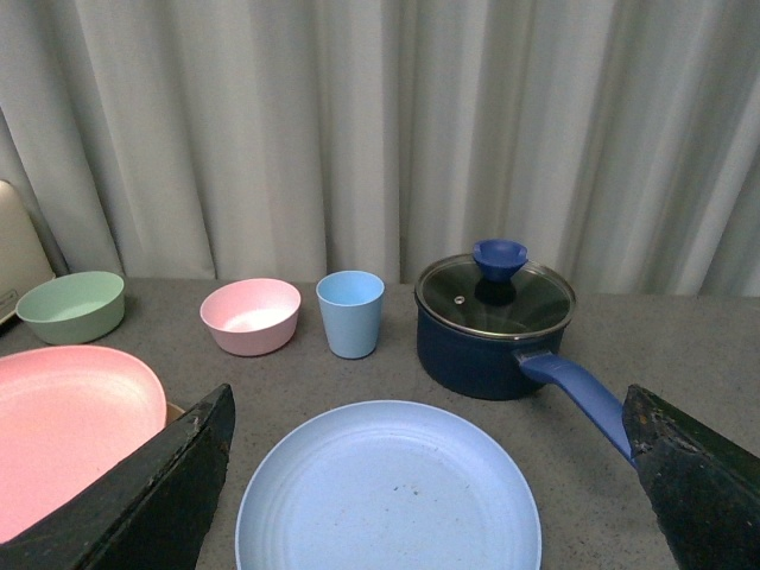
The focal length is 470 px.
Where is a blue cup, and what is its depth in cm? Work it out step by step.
Position in the image: (354, 285)
Edge pixels: (350, 271), (350, 358)
Size in pixels = 358 - 271 = 87 px
Real size: about 10.5 cm
Distance = focal length * real size / size in pixels = 470 * 10.5 / 87 = 56.7 cm
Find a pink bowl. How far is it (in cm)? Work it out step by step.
Position in the image: (249, 315)
Edge pixels: (201, 317), (297, 317)
Size in pixels = 297 - 201 = 96 px
Real size: about 11.5 cm
Distance = focal length * real size / size in pixels = 470 * 11.5 / 96 = 56.3 cm
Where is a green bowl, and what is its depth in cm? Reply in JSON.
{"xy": [67, 308], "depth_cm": 63.1}
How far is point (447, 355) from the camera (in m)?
0.493
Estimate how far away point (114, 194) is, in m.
0.662
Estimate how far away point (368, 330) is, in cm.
54.4
